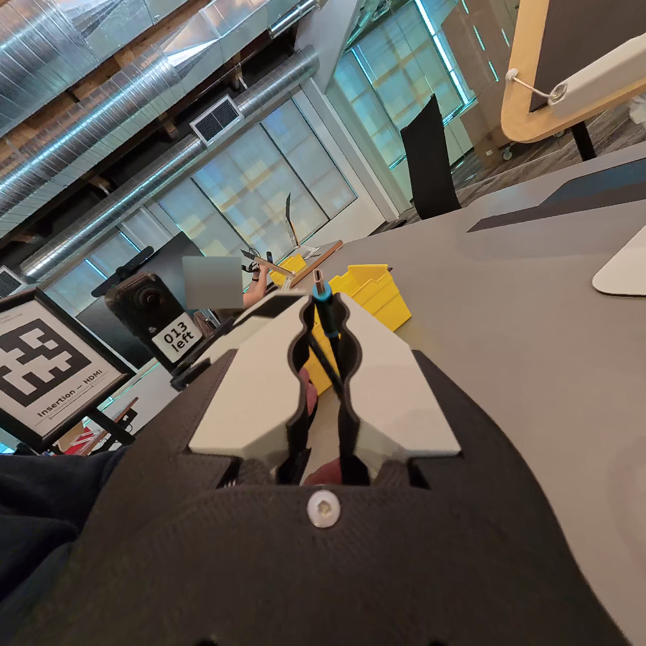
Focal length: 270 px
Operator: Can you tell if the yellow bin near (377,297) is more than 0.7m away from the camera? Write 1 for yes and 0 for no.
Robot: 0
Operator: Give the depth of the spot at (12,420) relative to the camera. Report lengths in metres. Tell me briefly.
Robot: The spot at (12,420) lies at roughly 0.55m from the camera.
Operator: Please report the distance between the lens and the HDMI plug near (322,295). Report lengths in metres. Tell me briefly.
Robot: The HDMI plug near (322,295) sits 0.14m from the camera.
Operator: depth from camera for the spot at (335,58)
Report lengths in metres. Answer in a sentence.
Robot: The distance between the camera and the spot at (335,58) comes out to 3.86m.
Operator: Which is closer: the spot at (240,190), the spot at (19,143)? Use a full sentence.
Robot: Of the two, the spot at (240,190) and the spot at (19,143), the one nearest the camera is the spot at (19,143).
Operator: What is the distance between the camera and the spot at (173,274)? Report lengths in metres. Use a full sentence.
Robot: The range from the camera to the spot at (173,274) is 3.46m.
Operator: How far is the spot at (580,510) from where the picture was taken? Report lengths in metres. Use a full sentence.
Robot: The estimated depth of the spot at (580,510) from the camera is 0.16m.
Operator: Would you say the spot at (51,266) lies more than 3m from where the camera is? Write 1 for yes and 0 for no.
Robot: 1
